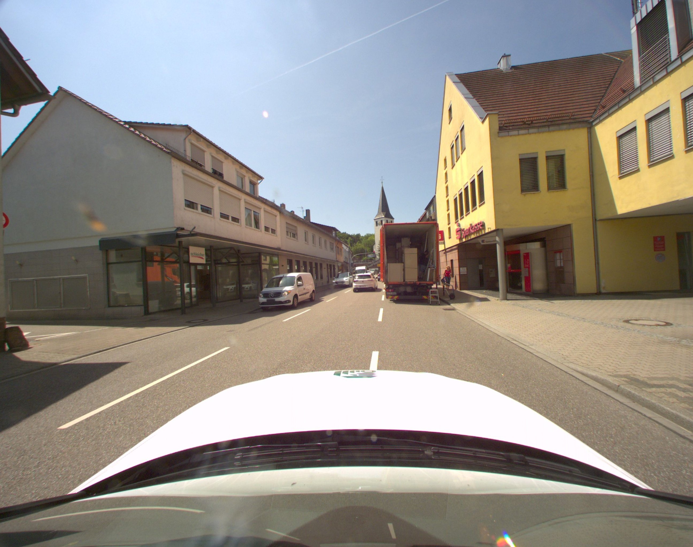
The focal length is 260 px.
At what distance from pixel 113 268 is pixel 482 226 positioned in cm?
1765

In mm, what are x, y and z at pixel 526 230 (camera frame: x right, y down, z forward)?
(8479, -1962, 12562)

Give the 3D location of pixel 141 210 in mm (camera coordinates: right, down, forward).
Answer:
(-9218, -2647, 11384)

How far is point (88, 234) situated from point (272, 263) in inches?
424

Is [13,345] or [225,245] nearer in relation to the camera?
[13,345]

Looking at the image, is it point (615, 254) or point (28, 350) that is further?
point (615, 254)

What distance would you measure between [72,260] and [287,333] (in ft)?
41.9

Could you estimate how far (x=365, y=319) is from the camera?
843cm

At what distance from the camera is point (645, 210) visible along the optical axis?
932cm

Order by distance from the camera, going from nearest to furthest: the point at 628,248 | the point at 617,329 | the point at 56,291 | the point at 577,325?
1. the point at 617,329
2. the point at 577,325
3. the point at 628,248
4. the point at 56,291

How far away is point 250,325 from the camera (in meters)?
8.36

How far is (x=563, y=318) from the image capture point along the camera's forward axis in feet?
23.3

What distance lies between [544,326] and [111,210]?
55.8 feet

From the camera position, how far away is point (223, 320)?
392 inches

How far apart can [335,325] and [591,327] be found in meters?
6.21

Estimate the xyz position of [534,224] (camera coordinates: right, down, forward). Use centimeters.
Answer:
(776, -200, 1102)

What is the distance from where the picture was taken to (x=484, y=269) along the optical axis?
55.5 feet

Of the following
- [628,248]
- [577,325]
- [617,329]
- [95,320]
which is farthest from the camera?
[95,320]

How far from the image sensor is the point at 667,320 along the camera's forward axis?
611cm

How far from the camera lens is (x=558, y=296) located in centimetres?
1105

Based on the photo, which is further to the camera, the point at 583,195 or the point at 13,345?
the point at 583,195

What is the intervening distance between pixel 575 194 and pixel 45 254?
79.7 ft

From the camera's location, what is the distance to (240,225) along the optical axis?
51.7 feet
